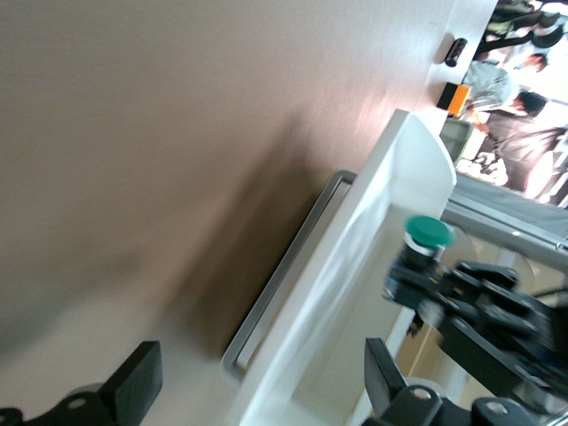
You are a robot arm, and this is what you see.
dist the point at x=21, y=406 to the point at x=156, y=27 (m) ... 0.195
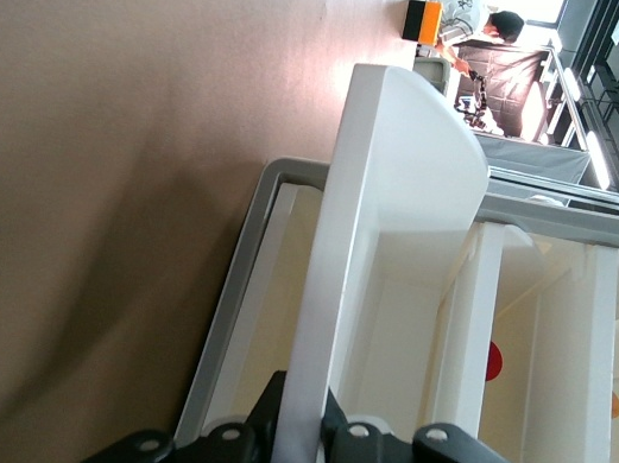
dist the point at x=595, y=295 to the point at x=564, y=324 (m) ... 0.037
